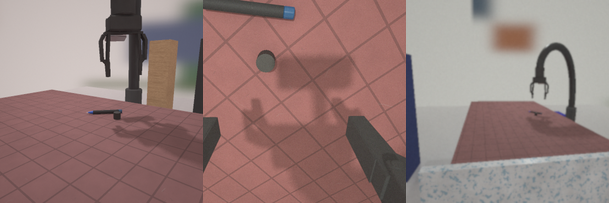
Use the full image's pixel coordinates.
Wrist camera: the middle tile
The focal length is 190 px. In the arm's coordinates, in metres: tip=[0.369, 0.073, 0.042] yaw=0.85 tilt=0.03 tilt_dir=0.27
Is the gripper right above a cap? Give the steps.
Cap: pixel (265, 61)
Going straight down, the gripper lands at: (279, 66)
Error right in the image: about -0.016 m
Error up in the image: about 0.012 m
Image right, in the arm's axes = (cos(yaw), sin(yaw)) = (cos(0.85), sin(0.85)) = (0.660, 0.751)
Image up, in the arm's axes = (-sin(yaw), cos(yaw)) = (-0.751, 0.660)
Move = error right * image right + error up * image up = -0.016 * (0.660, 0.751) + 0.012 * (-0.751, 0.660) = (-0.020, -0.004) m
Goal = tip + move = (0.369, 0.073) + (-0.020, -0.004) = (0.349, 0.069) m
Length of the move = sqrt((-0.020)^2 + (-0.004)^2) = 0.02040 m
Lined up (within 0.02 m)? 0.02040 >= 0.02, so no
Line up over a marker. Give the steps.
Marker: pixel (246, 8)
Going straight down, the gripper lands at: (279, 66)
Error right in the image: about -0.034 m
Error up in the image: about 0.067 m
Image right, in the arm's axes = (cos(yaw), sin(yaw)) = (cos(0.85), sin(0.85)) = (0.660, 0.751)
Image up, in the arm's axes = (-sin(yaw), cos(yaw)) = (-0.751, 0.660)
Move = error right * image right + error up * image up = -0.034 * (0.660, 0.751) + 0.067 * (-0.751, 0.660) = (-0.073, 0.019) m
Goal = tip + move = (0.369, 0.073) + (-0.073, 0.019) = (0.296, 0.092) m
Length of the move = sqrt((-0.073)^2 + 0.019^2) = 0.075 m
Lined up to begin with (within 0.02 m)? 0.075 >= 0.02, so no
